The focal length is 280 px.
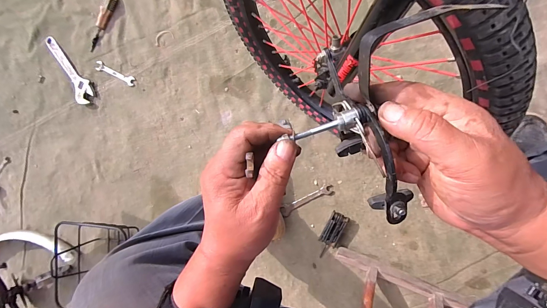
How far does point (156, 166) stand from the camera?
0.823 metres

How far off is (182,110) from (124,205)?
13.80 inches

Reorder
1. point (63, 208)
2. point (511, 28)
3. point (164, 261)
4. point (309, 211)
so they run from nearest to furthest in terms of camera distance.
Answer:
point (511, 28), point (164, 261), point (309, 211), point (63, 208)

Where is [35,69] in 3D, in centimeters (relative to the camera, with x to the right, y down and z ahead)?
(-74.9, -26.5, 86.4)

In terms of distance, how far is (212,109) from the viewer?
779 mm

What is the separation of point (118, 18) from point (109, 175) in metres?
0.470

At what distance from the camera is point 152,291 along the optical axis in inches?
11.89

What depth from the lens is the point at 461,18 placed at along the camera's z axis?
24.6cm

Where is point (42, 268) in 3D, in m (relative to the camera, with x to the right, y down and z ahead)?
(-0.804, 0.397, 0.938)

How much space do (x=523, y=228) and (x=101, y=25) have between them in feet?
3.341

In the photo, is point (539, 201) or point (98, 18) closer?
point (539, 201)

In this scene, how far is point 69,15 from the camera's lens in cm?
85.0

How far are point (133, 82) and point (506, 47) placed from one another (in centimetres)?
85.2

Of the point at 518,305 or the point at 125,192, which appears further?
the point at 125,192

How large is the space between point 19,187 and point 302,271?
3.157ft

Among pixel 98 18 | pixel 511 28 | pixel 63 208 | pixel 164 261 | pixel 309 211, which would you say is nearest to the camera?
pixel 511 28

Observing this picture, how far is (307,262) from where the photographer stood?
725 mm

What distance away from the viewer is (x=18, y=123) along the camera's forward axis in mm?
893

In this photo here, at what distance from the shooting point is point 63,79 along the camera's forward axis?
2.826 ft

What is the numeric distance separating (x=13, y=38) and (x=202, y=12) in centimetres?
63.2

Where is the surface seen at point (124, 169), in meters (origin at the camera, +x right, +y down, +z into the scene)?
(-0.454, 0.047, 0.836)

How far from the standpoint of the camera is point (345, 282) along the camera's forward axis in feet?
2.307
